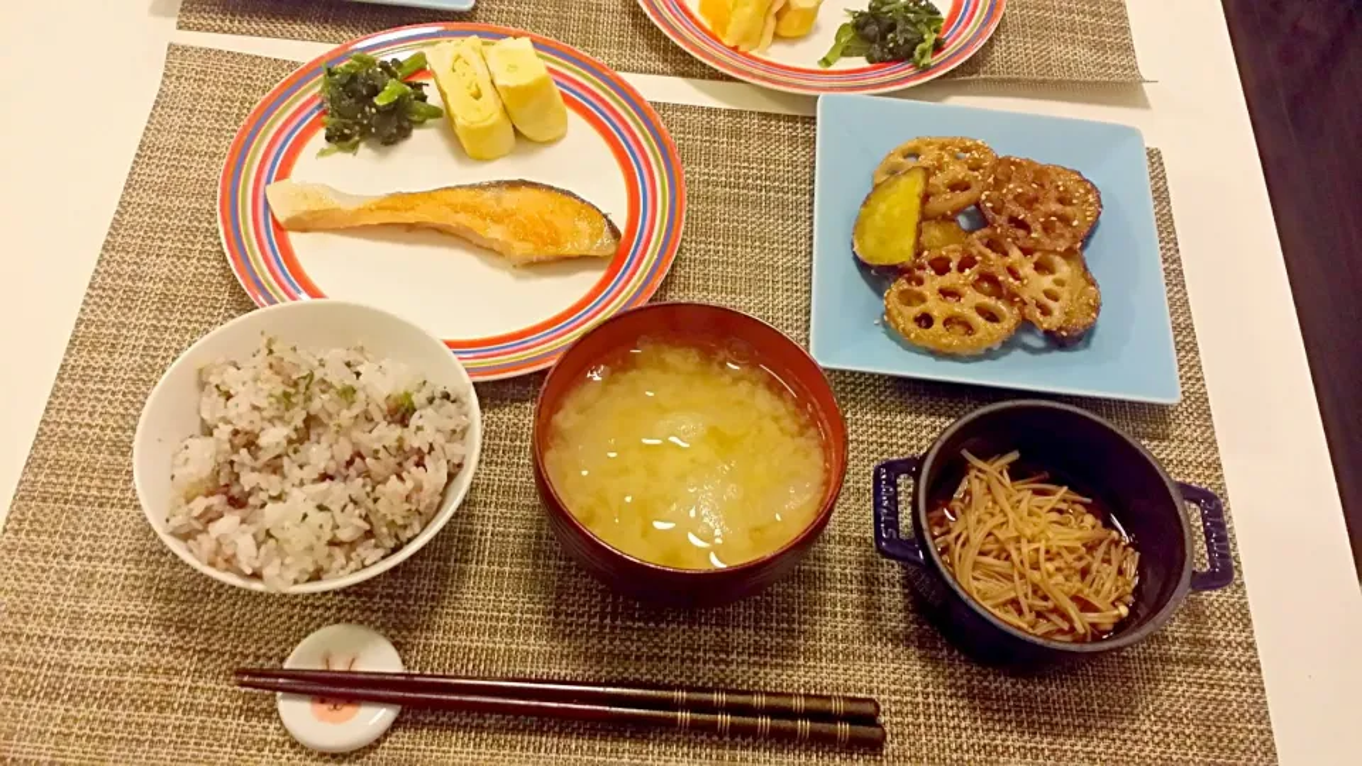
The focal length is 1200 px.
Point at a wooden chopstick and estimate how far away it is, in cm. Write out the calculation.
Location: (600, 691)
Edges: (237, 674), (878, 708)
Size in the image = sqrt((878 - 237)^2 + (708 - 674)^2) = 642 px
Actual size: about 22.4 cm
Distance from the camera = focal length * actual size / size in the image = 1200 * 22.4 / 642 = 41.9 cm
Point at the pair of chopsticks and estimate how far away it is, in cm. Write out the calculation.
Location: (599, 702)
Edges: (236, 680), (883, 731)
Size in the image = sqrt((883 - 236)^2 + (731 - 680)^2) = 649 px
Actual size: about 22.6 cm
Distance from the camera = focal length * actual size / size in the image = 1200 * 22.6 / 649 = 41.8 cm
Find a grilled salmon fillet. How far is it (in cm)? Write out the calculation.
Location: (461, 214)
Edges: (266, 197), (617, 229)
Size in the image = sqrt((617 - 266)^2 + (229 - 197)^2) = 352 px
Actual size: about 15.2 cm
Distance from the camera = focal length * actual size / size in the image = 1200 * 15.2 / 352 = 51.8 cm
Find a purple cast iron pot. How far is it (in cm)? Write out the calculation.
Location: (1087, 474)
Edges: (874, 508), (1229, 542)
Size in the image = sqrt((1229 - 874)^2 + (542 - 508)^2) = 357 px
Actual size: about 12.7 cm
Distance from the camera = focal length * actual size / size in the image = 1200 * 12.7 / 357 = 42.7 cm
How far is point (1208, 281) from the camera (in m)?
0.56
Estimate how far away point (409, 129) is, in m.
0.56
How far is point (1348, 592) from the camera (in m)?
0.48
